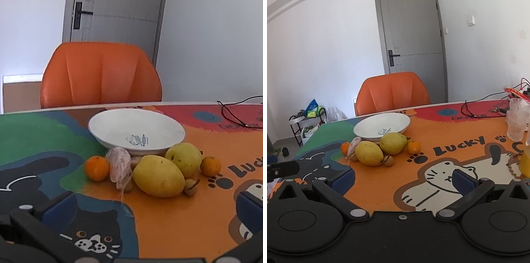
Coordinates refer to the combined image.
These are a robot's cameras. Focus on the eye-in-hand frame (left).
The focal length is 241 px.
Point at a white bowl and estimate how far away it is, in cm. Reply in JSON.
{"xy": [137, 132], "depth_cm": 54.6}
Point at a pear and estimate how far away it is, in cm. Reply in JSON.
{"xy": [183, 159], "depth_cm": 38.9}
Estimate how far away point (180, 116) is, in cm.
70.7
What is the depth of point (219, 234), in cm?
30.9
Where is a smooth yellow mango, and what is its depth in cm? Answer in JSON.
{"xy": [158, 176], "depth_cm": 34.1}
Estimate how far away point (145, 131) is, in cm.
55.3
